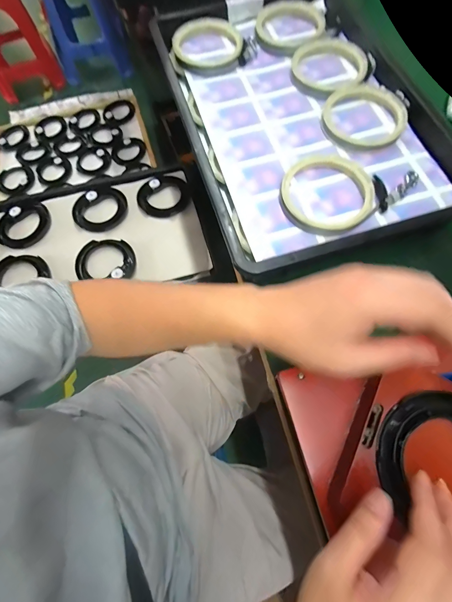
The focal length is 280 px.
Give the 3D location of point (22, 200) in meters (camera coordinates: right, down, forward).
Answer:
(-0.535, -0.265, 0.722)

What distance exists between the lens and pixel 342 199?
1.301 feet

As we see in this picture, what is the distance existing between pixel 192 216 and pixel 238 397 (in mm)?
445

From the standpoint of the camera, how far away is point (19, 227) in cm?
68.8

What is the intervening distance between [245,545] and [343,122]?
703mm

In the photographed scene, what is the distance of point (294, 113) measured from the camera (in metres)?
0.452

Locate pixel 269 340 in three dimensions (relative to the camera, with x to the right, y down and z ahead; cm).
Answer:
(3.5, 3.2, 22.0)

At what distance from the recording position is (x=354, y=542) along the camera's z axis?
8.16 inches

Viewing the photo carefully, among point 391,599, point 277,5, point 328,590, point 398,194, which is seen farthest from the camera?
point 277,5

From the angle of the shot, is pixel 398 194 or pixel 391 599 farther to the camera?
pixel 398 194

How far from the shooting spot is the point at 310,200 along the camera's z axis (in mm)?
389

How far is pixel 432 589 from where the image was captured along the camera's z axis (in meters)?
0.174

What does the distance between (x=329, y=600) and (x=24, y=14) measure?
233.7 cm

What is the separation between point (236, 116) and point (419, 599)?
57.7 centimetres

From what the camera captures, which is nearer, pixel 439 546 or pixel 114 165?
pixel 439 546

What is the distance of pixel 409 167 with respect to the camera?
0.404m

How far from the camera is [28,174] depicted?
1039 millimetres

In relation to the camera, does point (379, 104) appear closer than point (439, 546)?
No

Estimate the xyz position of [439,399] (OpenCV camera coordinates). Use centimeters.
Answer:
(21.1, 9.7, 27.2)

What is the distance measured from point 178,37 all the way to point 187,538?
0.822 meters

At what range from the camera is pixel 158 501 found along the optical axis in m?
0.377

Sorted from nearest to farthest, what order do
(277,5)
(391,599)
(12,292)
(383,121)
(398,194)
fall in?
(391,599), (12,292), (398,194), (383,121), (277,5)

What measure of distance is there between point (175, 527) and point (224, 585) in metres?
0.157
